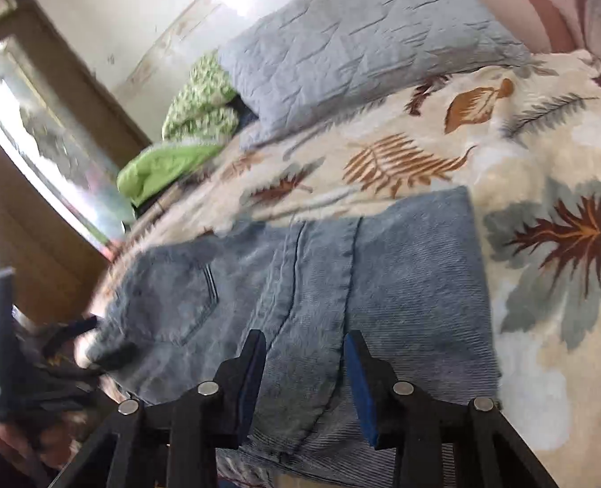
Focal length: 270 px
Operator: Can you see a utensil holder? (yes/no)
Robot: no
